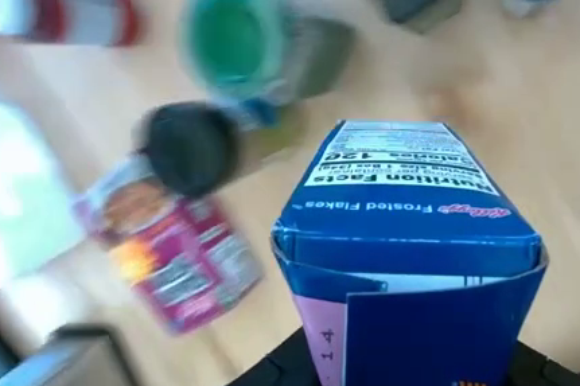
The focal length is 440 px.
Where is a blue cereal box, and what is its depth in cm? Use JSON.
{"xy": [409, 250], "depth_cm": 6.3}
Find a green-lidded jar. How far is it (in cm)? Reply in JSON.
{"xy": [269, 51], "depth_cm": 16.7}
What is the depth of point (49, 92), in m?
0.33
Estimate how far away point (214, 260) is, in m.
0.30
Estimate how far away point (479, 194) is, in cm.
7.6
